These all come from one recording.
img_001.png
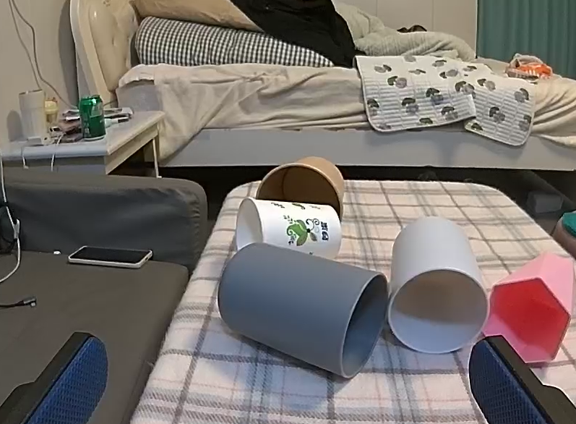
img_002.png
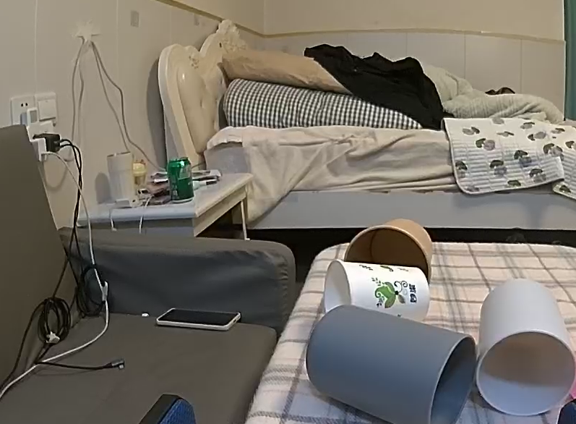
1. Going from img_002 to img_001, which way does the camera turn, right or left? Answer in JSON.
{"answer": "right"}
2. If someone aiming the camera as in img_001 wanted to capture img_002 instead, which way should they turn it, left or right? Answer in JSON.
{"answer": "left"}
